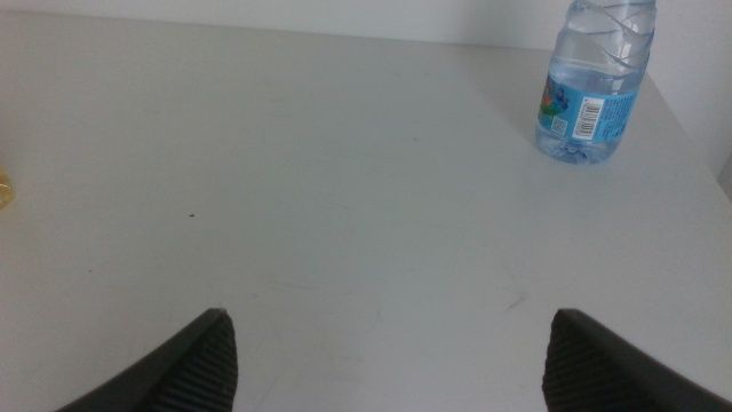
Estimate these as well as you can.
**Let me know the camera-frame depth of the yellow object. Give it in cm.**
35.7 centimeters.

